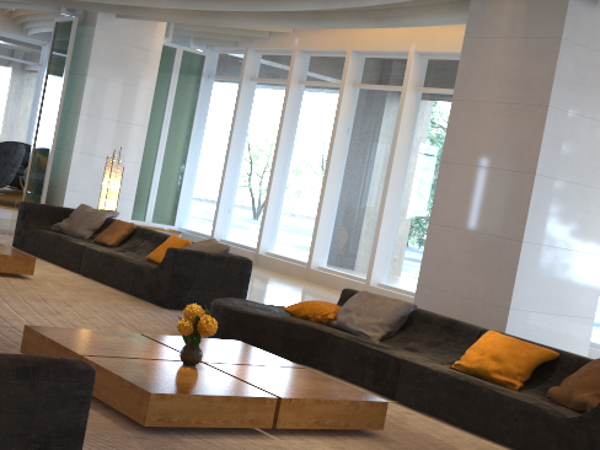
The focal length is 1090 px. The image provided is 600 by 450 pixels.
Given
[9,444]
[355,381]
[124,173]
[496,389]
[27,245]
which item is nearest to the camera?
[9,444]

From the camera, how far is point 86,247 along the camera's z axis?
1158cm

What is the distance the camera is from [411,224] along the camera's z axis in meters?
15.0

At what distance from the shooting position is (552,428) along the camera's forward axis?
6485 mm

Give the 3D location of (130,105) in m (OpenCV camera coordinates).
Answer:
(-2.79, -1.98, 18.01)

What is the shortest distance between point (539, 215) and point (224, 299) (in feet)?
9.96

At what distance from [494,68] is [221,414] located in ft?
19.1

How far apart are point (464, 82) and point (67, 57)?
879 cm

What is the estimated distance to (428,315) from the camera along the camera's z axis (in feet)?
27.8

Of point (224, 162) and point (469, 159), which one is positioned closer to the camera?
point (469, 159)

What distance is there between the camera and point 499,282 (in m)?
10.0

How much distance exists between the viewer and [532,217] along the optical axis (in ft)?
32.6

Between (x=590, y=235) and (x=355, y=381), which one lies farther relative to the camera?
(x=590, y=235)

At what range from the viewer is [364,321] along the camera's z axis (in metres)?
8.44

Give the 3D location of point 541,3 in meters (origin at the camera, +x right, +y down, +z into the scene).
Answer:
(2.24, -2.06, 10.07)

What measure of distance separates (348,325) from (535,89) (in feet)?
10.1

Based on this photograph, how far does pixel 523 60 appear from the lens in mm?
10159

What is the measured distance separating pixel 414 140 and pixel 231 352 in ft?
27.9

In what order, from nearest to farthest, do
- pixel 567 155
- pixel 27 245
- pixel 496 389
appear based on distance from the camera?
pixel 496 389
pixel 567 155
pixel 27 245

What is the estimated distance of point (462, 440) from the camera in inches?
265

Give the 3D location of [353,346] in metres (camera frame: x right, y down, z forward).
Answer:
(0.39, 0.89, 8.05)

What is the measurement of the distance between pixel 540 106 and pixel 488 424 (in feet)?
13.0

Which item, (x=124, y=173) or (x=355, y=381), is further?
(x=124, y=173)
